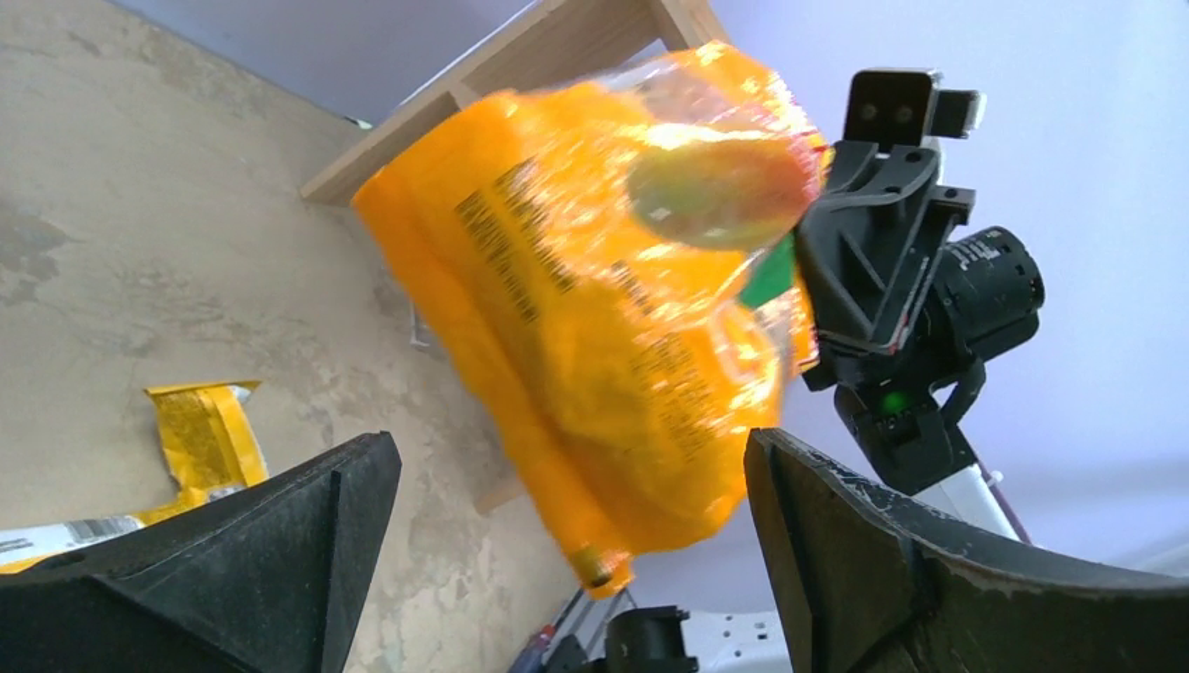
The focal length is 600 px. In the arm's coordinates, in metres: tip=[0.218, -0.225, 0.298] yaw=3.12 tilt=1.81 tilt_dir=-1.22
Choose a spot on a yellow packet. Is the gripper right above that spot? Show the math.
Yellow packet: at (208, 440)
Spot straight below the gripper: below the image
Gap right in the image: about -0.035 m
Gap up in the image: about 0.182 m
Image right, in the arm's axes = (cos(yaw), sin(yaw)) = (cos(3.12), sin(3.12)) = (-1.000, 0.022)
Image up, in the arm's axes = (-sin(yaw), cos(yaw)) = (-0.022, -1.000)
Move = gap right * image right + gap up * image up = -0.035 * (-1.000, 0.022) + 0.182 * (-0.022, -1.000) = (0.031, -0.183) m
Goal = tip + move = (0.218, -0.225) + (0.031, -0.183) = (0.249, -0.408) m
Length of the move = sqrt(0.031^2 + (-0.183)^2) = 0.186 m
Lined up (within 0.02 m)? 0.186 >= 0.02, so no
